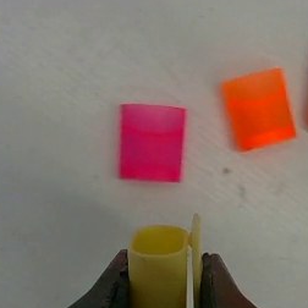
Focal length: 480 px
the pink cap @ (152, 142) width estimate	2.6cm.
the pink cap @ (152, 142) depth	19.0cm.
